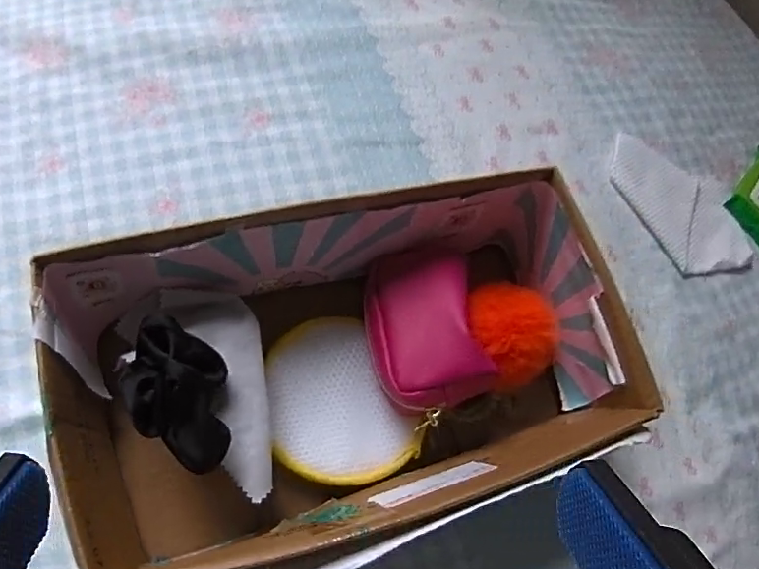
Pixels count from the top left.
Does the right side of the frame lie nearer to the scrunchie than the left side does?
No.

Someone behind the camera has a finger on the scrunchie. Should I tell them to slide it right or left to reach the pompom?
Right.

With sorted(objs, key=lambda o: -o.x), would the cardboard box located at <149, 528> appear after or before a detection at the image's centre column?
After.

